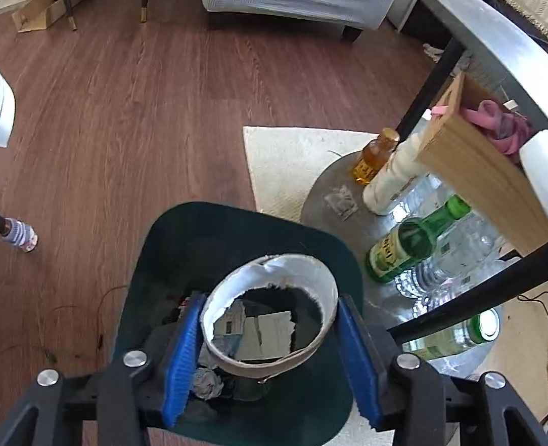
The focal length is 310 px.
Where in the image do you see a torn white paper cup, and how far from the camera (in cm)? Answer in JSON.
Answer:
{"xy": [273, 271], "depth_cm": 12.7}

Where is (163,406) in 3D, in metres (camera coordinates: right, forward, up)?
(-0.027, 0.062, -0.045)

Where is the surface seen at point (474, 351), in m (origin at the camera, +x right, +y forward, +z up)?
(0.366, 0.443, -0.234)

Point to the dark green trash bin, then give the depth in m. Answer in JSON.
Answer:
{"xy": [323, 422], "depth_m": 0.258}

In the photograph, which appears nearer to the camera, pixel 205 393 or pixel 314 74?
pixel 205 393

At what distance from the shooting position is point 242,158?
2.315ft

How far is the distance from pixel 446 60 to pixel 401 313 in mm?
404

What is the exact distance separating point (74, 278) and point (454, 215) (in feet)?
2.061

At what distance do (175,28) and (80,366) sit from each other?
1078mm

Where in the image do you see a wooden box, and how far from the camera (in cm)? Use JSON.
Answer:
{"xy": [470, 154], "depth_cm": 26.4}

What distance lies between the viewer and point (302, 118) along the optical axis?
0.813m

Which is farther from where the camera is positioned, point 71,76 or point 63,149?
point 71,76

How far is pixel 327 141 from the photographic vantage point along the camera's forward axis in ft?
2.593

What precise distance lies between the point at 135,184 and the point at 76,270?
221mm

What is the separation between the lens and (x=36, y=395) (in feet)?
0.171

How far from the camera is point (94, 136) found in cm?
64.7

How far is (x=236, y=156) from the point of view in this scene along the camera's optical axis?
2.308 ft

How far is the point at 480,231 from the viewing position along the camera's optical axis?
0.332 metres

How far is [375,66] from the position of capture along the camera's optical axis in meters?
1.062

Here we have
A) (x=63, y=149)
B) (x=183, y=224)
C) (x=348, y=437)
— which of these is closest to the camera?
(x=183, y=224)
